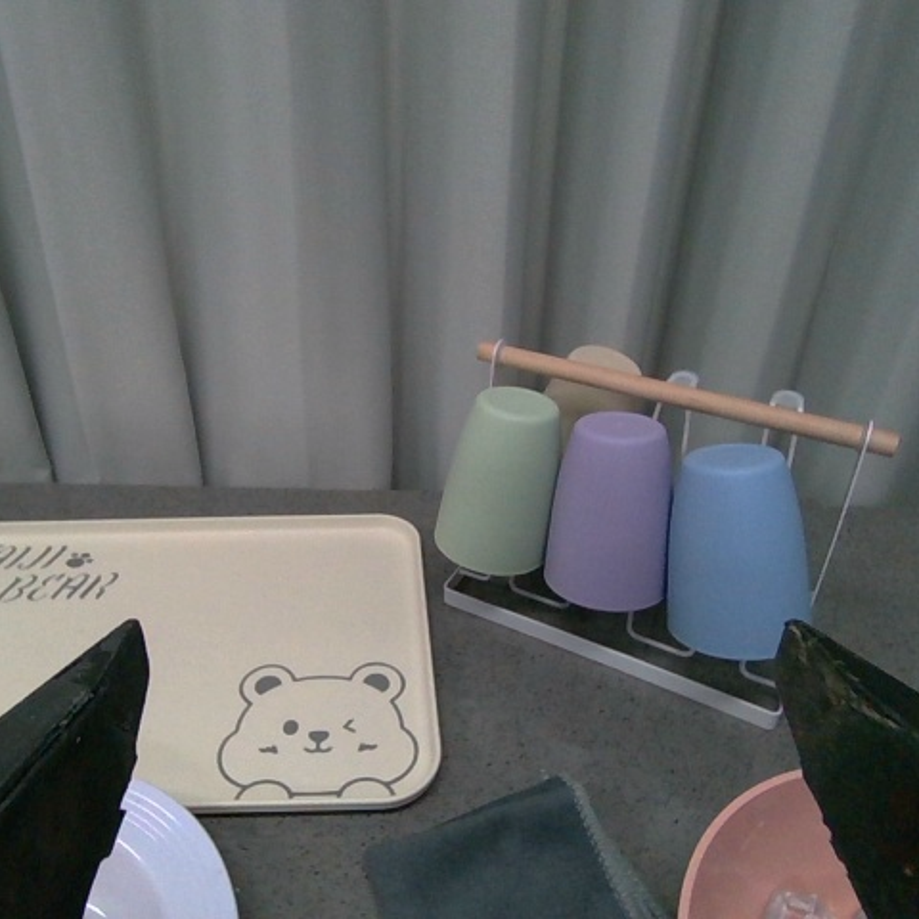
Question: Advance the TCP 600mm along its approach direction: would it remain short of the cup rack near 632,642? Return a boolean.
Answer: false

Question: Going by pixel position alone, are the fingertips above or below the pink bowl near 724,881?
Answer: above

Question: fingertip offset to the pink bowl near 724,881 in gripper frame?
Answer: right by 132mm, down by 234mm, forward by 109mm

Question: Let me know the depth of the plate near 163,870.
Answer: about 359mm

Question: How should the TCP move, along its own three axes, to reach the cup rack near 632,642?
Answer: right by 157mm, down by 286mm, forward by 307mm

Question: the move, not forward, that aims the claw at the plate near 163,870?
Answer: left by 113mm, down by 275mm

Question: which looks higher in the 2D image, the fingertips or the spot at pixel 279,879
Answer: the fingertips

